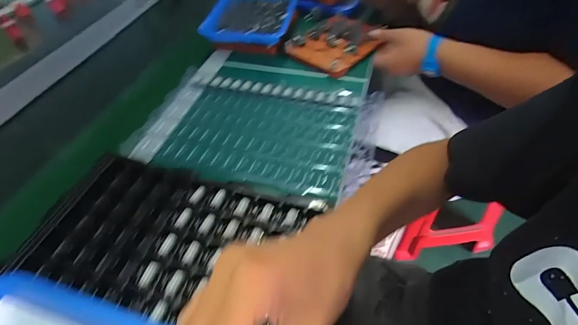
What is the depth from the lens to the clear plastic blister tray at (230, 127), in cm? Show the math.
Edges: (154, 113), (347, 154)
True span across the line of sight: about 31.7 cm
Span in the image = sqrt((347 - 154)^2 + (154 - 113)^2) = 197 px
Focal length: about 340 px
Distance = focal length * true span / span in the image = 340 * 31.7 / 197 = 54.7 cm
